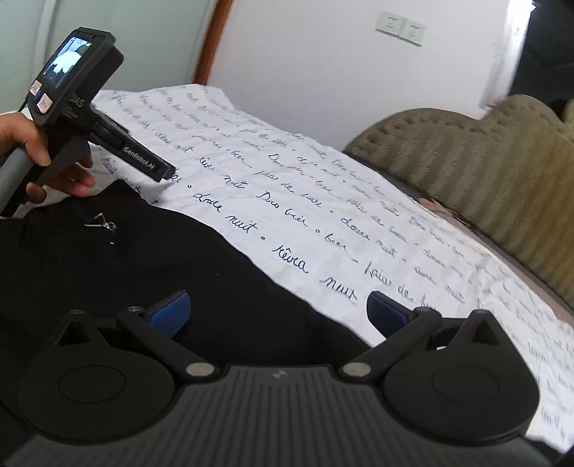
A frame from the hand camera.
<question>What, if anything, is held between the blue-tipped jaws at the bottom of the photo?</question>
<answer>nothing</answer>
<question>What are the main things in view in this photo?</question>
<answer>In view are a bed with a patterned white sheet, an olive-brown headboard, black fabric, a wall switch plate, a person's hand on a black device with a lit screen, and a black gripper with blue tips.</answer>
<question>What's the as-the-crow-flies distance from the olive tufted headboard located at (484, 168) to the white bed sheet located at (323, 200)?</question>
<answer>724 millimetres</answer>
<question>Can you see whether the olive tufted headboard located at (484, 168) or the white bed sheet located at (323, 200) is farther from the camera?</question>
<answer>The olive tufted headboard</answer>
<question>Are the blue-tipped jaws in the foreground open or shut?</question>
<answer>The jaws are open, with a wide gap between them.</answer>
